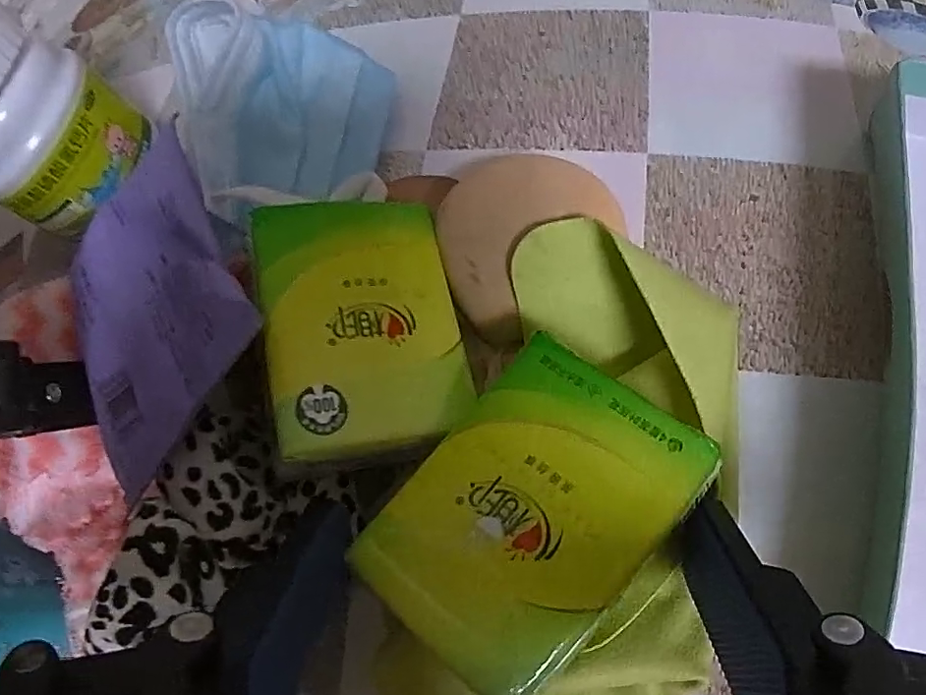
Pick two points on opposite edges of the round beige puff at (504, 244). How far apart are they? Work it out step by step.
True size ~ 4.7 cm
Endpoints: (454, 295), (580, 167)
Apparent size = sqrt((580 - 454)**2 + (295 - 167)**2) = 180 px
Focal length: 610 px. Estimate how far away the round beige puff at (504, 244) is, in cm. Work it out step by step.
Depth = focal length * true size / apparent size = 610 * 4.7 / 180 = 15.9 cm
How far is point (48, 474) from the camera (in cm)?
13.6
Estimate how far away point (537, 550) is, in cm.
10.7
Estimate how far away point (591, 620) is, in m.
0.102
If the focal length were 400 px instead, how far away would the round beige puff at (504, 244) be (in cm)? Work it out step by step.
Depth = focal length * true size / apparent size = 400 * 4.7 / 180 = 10.4 cm
